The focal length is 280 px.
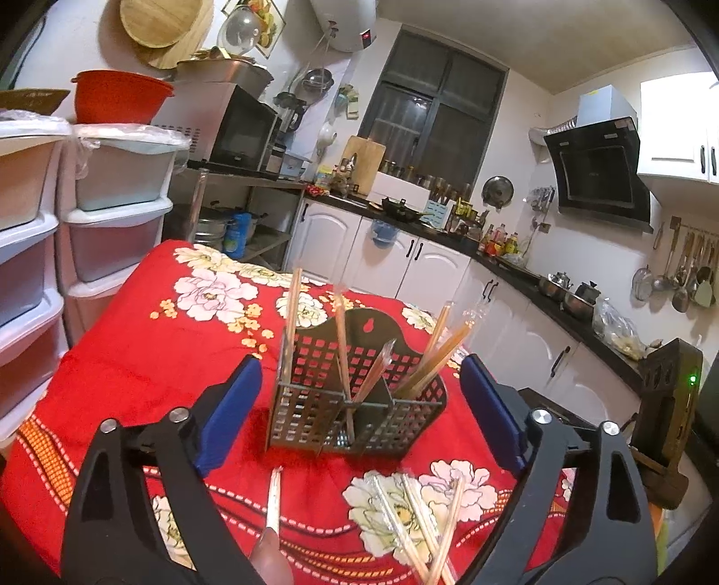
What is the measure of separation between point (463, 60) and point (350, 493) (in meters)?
3.14

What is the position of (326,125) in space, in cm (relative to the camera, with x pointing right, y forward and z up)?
(-24.8, 188.2, 124.8)

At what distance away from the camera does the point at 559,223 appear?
1.63m

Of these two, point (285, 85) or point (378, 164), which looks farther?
point (378, 164)

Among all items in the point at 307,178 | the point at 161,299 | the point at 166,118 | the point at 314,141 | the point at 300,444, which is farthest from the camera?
the point at 307,178

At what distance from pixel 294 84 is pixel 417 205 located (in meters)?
1.41

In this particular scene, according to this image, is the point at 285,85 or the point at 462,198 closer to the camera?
the point at 285,85

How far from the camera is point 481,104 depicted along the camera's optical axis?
6.669 feet

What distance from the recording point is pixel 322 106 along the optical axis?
5.860ft

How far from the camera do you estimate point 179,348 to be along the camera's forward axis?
0.33 meters

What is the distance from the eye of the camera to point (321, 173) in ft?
7.10

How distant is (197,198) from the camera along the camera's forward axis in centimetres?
64.3

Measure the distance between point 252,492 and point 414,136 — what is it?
8.683 ft

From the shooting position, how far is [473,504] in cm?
24.0

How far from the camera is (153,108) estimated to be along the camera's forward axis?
40.8 cm

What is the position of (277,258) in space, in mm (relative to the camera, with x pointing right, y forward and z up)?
(-561, 1840, 196)

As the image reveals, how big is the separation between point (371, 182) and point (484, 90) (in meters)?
1.52

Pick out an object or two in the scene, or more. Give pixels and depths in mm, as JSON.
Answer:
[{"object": "holder", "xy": [353, 408], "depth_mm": 245}, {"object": "red cloth", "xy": [148, 359], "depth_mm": 277}]
